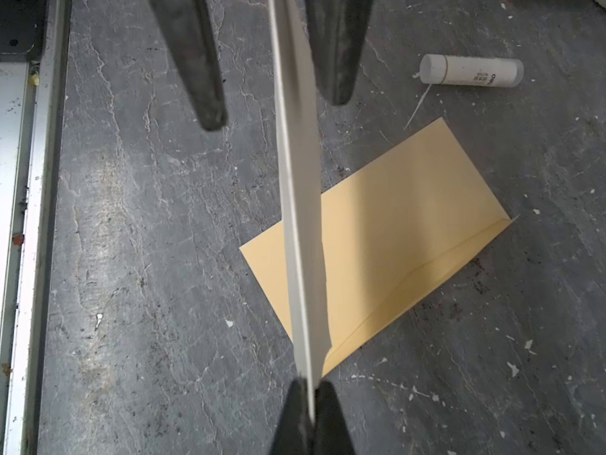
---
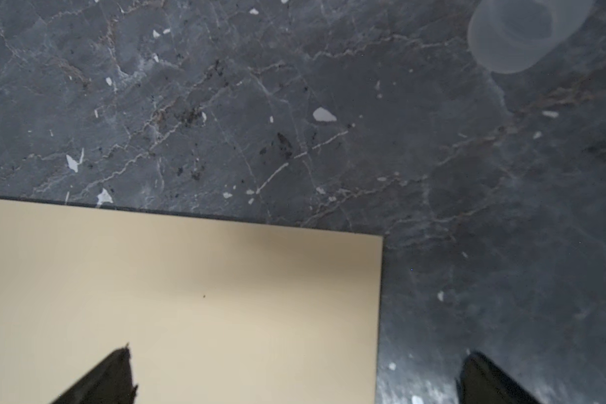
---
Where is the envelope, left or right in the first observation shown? Right
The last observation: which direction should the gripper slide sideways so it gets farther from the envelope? Right
